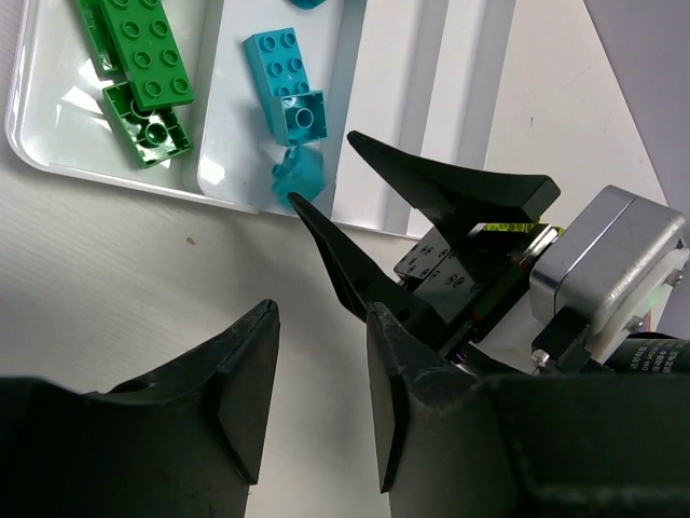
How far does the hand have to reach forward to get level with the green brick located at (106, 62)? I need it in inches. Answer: 6
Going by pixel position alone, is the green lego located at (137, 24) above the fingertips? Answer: yes
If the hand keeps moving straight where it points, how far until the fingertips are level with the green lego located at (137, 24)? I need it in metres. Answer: 0.16
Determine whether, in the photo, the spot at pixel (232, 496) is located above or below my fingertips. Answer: below
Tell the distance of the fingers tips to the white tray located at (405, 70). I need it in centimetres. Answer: 30
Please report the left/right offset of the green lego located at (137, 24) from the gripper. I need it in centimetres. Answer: 10 left
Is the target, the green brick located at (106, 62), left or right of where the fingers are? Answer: left
